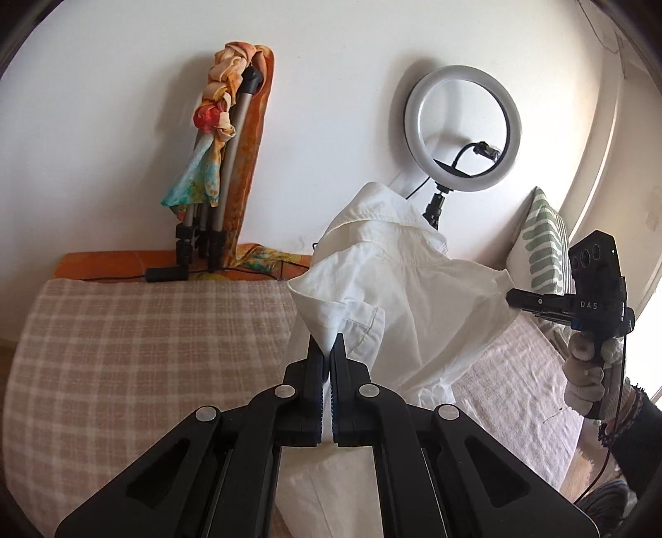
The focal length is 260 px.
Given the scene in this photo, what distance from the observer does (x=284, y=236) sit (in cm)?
45.4

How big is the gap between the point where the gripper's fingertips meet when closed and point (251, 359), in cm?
17.6

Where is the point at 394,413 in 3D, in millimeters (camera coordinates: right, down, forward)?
(20, 42, 65)

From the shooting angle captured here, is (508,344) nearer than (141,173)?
No

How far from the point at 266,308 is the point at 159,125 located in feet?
1.010

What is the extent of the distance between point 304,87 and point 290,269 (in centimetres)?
29.8

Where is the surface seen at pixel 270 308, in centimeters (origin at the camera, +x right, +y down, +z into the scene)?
(-7.7, 4.8, 34.7)

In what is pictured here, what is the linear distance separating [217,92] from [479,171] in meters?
0.562

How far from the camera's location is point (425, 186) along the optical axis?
1.601ft

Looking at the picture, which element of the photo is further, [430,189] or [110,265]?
[430,189]

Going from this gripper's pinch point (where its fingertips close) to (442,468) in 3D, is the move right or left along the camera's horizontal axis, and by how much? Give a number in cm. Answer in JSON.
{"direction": "right", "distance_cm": 3.1}

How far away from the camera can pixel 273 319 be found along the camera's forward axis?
332mm

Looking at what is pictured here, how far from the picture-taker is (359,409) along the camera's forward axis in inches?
2.86

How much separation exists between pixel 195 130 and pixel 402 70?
342mm

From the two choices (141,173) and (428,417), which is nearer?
(428,417)

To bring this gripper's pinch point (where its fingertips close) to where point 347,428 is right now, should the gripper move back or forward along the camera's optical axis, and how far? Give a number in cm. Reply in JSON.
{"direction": "back", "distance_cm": 6.5}

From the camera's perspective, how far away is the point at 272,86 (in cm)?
27.8

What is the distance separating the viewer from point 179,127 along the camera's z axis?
265 mm

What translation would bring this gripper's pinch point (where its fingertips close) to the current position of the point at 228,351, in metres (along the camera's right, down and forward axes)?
(-0.113, 0.054, 0.139)

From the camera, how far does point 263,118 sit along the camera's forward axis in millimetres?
276

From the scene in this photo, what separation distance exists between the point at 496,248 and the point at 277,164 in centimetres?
83.0

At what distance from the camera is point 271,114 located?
30.7cm

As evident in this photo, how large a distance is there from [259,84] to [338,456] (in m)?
0.413

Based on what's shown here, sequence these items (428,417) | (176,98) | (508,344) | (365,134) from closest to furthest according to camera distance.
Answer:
(428,417)
(176,98)
(365,134)
(508,344)

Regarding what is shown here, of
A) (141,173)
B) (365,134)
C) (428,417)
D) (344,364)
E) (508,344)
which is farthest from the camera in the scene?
(508,344)

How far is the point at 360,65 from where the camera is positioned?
0.290 metres

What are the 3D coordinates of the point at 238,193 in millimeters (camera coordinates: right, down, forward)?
(-119, -110, 319)
